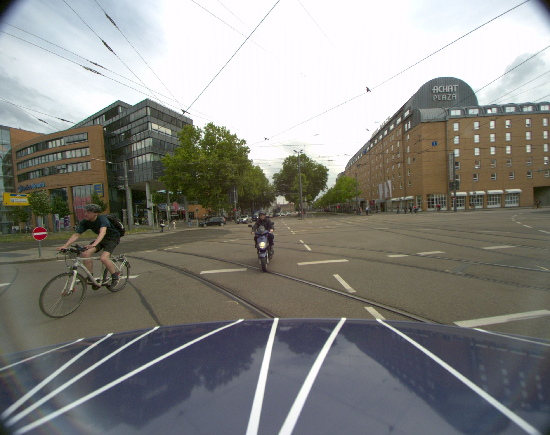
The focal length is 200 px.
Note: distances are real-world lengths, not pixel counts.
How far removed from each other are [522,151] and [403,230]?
179 ft

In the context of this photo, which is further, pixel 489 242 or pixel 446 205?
pixel 446 205

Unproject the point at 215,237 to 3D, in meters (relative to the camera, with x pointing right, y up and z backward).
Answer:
(-4.68, -1.59, -15.67)

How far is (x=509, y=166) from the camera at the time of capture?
43011mm

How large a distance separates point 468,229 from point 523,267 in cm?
979

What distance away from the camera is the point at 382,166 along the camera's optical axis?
6417 centimetres

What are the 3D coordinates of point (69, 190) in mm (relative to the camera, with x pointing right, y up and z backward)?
(-48392, 6208, -47124)

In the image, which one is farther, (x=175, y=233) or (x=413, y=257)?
(x=175, y=233)

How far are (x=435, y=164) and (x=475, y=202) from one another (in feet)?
34.6

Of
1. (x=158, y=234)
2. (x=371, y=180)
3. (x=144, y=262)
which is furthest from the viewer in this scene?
(x=371, y=180)

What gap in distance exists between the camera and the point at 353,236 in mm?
13003

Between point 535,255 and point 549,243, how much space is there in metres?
3.02

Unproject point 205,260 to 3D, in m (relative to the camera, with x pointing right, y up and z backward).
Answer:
(-2.75, -1.72, -7.88)

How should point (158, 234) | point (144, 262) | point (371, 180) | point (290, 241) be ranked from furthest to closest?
point (371, 180), point (158, 234), point (290, 241), point (144, 262)

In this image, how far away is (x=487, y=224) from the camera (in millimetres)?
15143

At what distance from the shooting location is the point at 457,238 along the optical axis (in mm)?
9973

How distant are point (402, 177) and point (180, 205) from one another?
7225cm

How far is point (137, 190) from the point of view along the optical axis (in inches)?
2175

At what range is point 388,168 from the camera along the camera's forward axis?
59386 millimetres

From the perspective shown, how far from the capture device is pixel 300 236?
560 inches

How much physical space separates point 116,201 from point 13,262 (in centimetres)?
4899

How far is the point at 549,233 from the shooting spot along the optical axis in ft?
32.9

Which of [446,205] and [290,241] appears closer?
[290,241]
